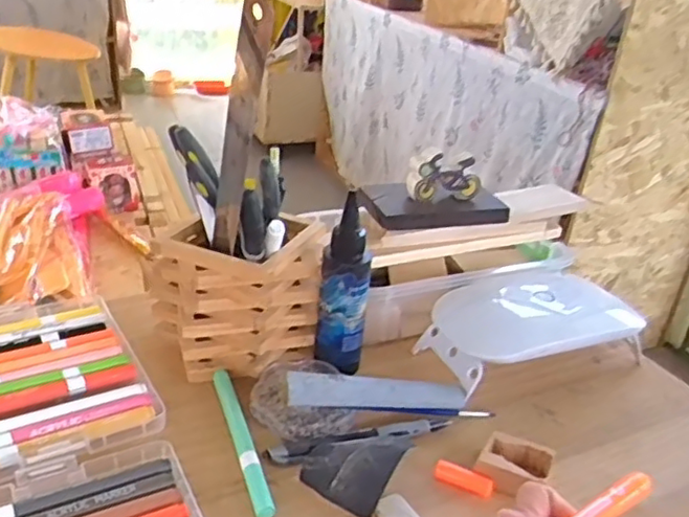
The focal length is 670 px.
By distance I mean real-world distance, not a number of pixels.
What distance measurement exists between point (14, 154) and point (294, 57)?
108.5cm

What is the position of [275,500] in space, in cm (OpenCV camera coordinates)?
(-4.3, 15.2, 42.1)

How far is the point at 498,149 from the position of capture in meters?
1.594

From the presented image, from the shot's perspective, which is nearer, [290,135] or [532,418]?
[532,418]

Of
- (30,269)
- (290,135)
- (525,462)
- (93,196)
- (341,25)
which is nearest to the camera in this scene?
(525,462)

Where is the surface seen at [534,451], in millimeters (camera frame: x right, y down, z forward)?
(129, 131, 456)

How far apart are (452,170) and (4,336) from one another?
1.275 ft

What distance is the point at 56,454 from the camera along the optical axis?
0.413 metres

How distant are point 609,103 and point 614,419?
888 millimetres

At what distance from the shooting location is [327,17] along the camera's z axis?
2324mm

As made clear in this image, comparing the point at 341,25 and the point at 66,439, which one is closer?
the point at 66,439

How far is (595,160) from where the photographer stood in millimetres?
1346

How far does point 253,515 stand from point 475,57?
135.6 centimetres

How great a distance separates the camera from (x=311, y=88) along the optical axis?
2432mm

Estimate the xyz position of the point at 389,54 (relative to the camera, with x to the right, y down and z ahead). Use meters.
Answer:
(0.128, -0.586, 1.929)

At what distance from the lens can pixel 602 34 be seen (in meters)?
1.268

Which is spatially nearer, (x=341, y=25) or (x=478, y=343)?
(x=478, y=343)

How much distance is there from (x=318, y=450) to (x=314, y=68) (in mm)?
2254

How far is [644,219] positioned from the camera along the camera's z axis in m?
1.505

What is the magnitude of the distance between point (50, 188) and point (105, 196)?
0.128m

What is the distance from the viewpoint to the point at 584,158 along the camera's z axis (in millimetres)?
1342

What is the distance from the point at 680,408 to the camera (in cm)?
54.7

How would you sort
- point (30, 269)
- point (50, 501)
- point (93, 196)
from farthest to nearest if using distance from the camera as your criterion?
1. point (93, 196)
2. point (30, 269)
3. point (50, 501)
